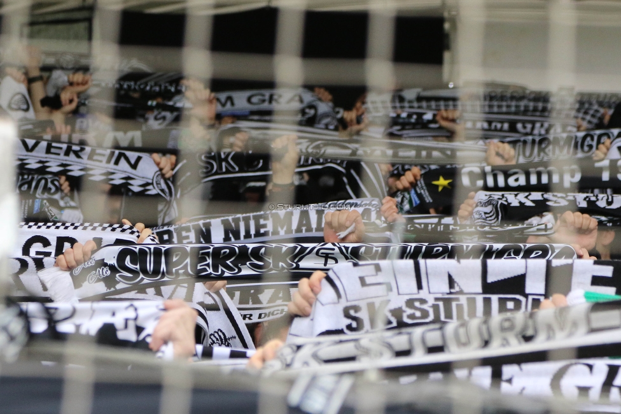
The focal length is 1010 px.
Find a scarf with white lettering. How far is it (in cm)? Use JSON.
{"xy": [236, 266], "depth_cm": 225.5}
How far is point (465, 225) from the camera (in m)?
2.739
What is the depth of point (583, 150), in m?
2.992
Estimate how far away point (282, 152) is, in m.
3.011
